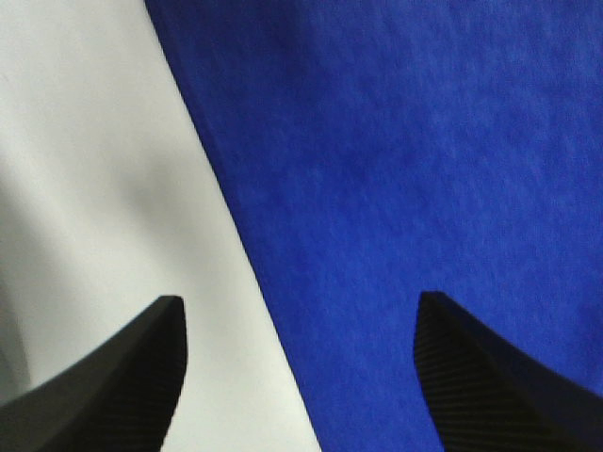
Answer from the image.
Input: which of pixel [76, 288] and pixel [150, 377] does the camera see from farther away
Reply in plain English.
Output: Seen from the camera, of pixel [76, 288] and pixel [150, 377] the further one is pixel [76, 288].
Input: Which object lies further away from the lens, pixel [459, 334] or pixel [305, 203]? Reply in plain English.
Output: As for pixel [459, 334] and pixel [305, 203], the farther away is pixel [305, 203].
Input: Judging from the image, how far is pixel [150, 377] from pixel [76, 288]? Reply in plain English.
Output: The direct distance between pixel [150, 377] and pixel [76, 288] works out to 0.137 m.
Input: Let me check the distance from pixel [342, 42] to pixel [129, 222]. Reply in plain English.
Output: As the crow flies, pixel [342, 42] to pixel [129, 222] is 0.124 m.
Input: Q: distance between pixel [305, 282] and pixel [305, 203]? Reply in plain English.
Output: Between pixel [305, 282] and pixel [305, 203], the distance is 0.040 m.
